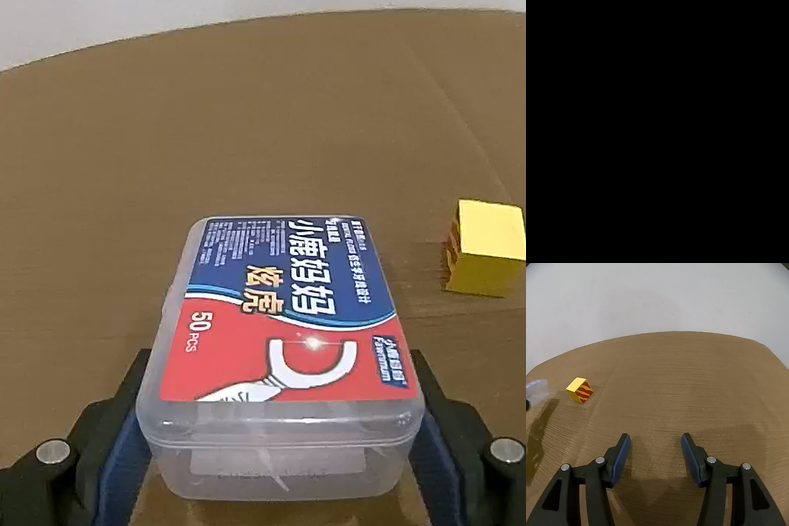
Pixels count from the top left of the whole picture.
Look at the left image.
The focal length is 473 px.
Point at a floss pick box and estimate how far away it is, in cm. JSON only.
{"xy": [285, 332], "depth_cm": 10.0}
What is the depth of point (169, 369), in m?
0.09
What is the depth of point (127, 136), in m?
0.32
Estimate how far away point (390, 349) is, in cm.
9.7
